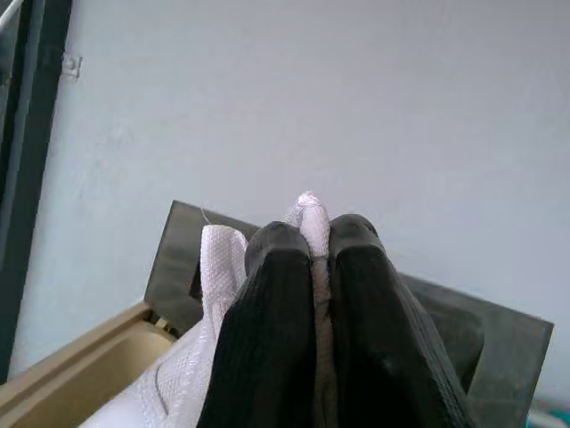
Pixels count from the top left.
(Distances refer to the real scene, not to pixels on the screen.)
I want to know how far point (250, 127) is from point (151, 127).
180 mm
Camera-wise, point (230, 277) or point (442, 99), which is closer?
Point (230, 277)
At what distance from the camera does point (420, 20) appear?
528 mm
